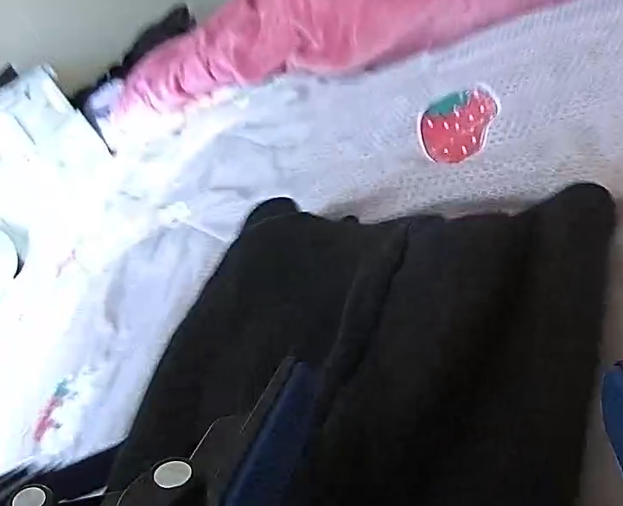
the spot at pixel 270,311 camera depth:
0.247 metres.
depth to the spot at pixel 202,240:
0.454 metres.
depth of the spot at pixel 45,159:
1.652 metres.
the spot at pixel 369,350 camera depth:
0.178 metres.
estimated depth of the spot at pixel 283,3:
0.643 metres.
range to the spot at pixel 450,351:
0.159 metres.
